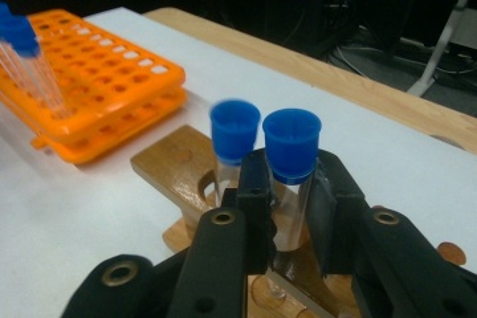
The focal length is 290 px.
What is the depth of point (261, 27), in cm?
151.9
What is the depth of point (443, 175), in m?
0.243
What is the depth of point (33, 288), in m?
0.173
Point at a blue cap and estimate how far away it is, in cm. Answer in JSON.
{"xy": [292, 123], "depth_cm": 7.1}
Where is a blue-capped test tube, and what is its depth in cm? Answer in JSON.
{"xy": [15, 28], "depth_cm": 16.4}
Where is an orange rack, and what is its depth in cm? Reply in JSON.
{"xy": [119, 82], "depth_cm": 25.0}
